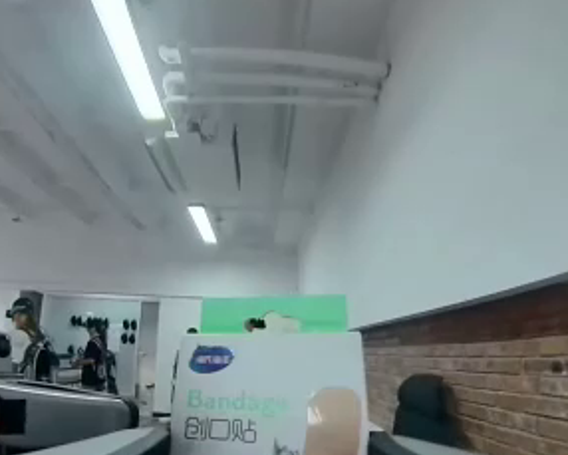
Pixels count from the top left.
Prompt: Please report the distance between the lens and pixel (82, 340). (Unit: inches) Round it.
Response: approx. 224 in

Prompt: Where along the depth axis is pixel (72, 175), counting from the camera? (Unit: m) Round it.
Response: approx. 3.82 m

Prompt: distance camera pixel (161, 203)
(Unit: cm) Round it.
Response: approx. 456 cm

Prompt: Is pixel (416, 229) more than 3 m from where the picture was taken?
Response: no

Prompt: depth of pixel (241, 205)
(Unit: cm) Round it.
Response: approx. 404 cm

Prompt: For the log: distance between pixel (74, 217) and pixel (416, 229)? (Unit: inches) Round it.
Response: approx. 238 in

